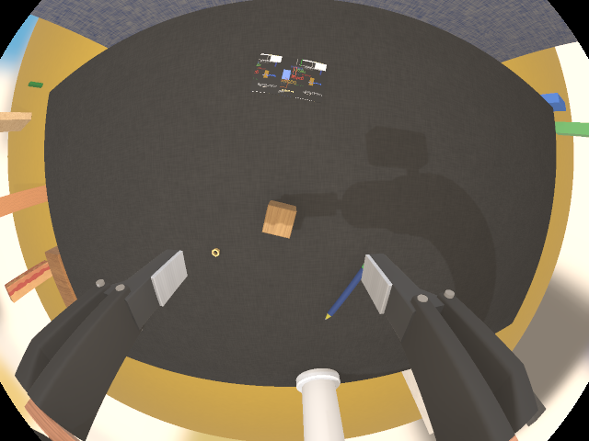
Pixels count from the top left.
What's the straight distance from the block at [279, 219] over to the spot at pixel [513, 190]?
a: 44.7 centimetres
b: 91.0 centimetres
Answer: a
Is the card at [290, 77] in front of the pen at [345, 293], as seen from the camera?
a: No
b: Yes
Answer: b
Distance of the spot at pixel [289, 258] from the lens?
a: 12.6 centimetres
b: 26.6 centimetres
c: 118.1 centimetres
d: 56.1 centimetres
Answer: b
i need the depth for the block at [279, 219]
a: 41.8 centimetres
b: 22.0 centimetres
Answer: b
Checking: how far is the pen at [345, 293] from the card at [290, 77]?
a: 28.8 centimetres
b: 47.8 centimetres
c: 79.3 centimetres
d: 17.4 centimetres
Answer: a
What distance separates the spot at pixel [272, 268] from the camera?
a: 27.0 centimetres
b: 17.3 centimetres
Answer: a
